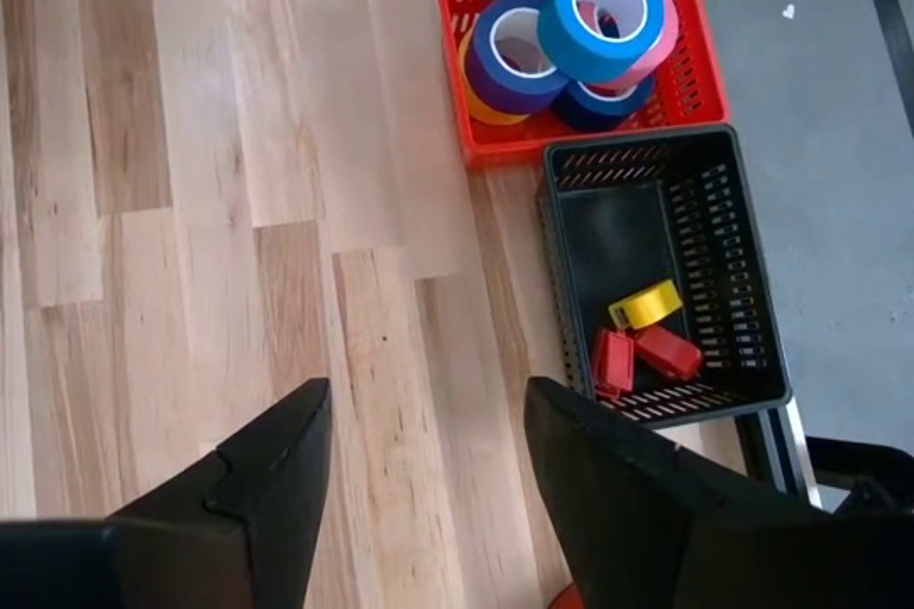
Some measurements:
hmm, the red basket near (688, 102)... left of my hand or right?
right

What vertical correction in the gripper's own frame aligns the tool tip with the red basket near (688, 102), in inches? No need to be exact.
2 up

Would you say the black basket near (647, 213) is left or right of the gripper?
right

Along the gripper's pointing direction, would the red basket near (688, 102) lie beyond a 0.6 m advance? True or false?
false

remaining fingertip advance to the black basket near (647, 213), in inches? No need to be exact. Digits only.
10

